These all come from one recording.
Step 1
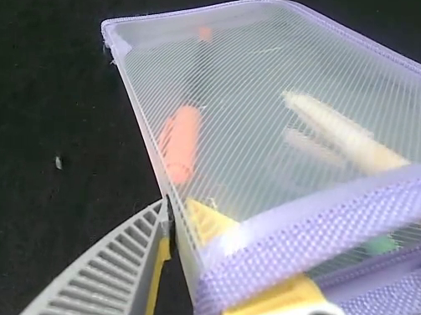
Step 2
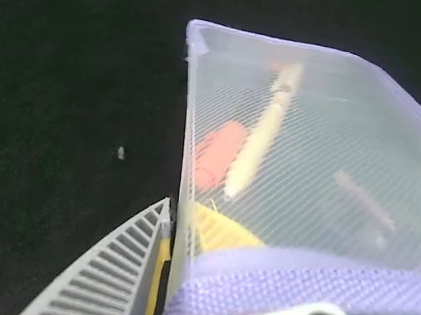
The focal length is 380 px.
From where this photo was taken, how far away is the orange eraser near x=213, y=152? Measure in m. around 0.211 m
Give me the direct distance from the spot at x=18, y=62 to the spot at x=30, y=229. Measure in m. around 0.102 m
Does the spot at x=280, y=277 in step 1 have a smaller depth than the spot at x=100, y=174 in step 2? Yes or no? yes
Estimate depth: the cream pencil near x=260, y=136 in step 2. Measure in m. around 0.227 m
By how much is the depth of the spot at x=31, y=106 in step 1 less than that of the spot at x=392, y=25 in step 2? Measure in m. 0.037 m
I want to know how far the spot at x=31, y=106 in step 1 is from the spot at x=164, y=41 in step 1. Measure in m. around 0.097 m
